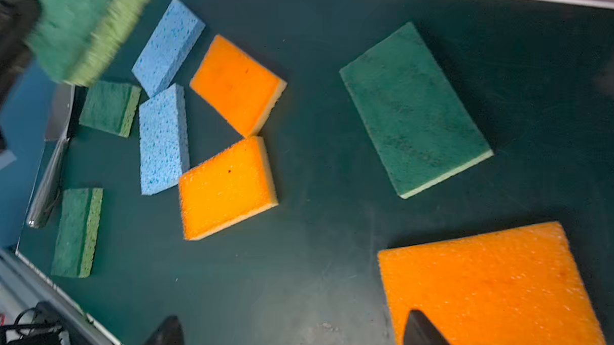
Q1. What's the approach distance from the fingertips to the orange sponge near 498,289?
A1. 9.3 cm

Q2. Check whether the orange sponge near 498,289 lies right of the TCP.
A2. yes

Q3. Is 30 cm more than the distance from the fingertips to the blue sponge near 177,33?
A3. no

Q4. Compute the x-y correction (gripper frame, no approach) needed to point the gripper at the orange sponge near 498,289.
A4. right by 13.4 cm / down by 8.6 cm

